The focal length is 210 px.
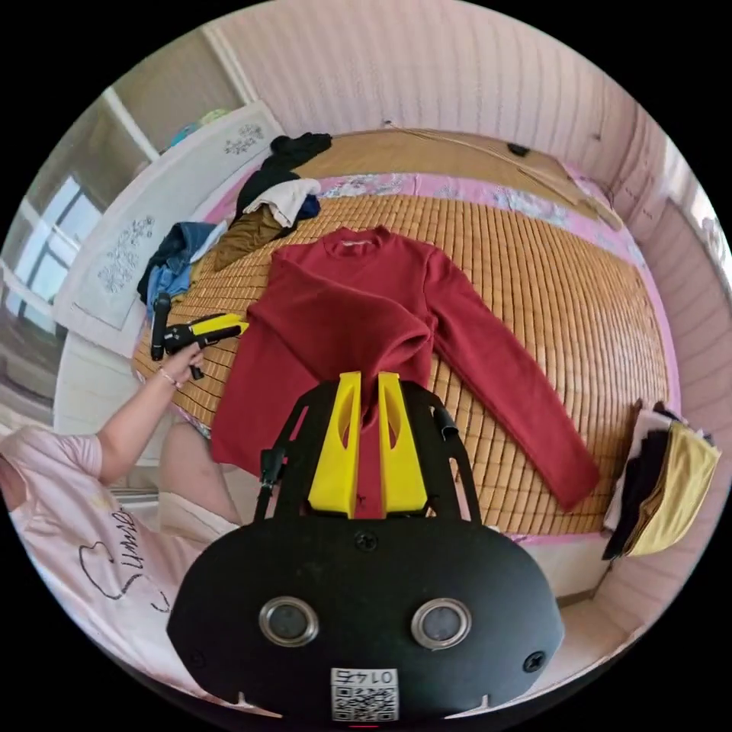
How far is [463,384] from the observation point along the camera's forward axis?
0.346 metres

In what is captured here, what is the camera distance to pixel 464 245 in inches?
17.12

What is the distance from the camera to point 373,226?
0.508 metres

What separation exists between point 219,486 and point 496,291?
0.778 m

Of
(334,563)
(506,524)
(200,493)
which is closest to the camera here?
(334,563)

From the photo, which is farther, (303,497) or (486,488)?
(486,488)

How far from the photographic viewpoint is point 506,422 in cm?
31.0

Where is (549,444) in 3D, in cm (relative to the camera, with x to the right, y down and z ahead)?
(31.8, 12.4, 28.0)

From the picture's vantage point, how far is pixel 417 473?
6.6 cm

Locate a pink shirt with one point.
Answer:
[91, 518]

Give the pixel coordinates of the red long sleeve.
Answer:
(343, 305)

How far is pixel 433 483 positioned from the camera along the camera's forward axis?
0.205 ft

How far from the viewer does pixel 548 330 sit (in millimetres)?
339

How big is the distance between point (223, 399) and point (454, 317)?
527 mm

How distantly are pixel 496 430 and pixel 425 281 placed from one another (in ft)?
1.031

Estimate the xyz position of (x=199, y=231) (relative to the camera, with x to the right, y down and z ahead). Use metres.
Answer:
(-0.649, -0.546, 0.563)

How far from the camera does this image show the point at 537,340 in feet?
1.112

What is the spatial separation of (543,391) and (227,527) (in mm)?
678

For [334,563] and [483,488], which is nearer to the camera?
[334,563]
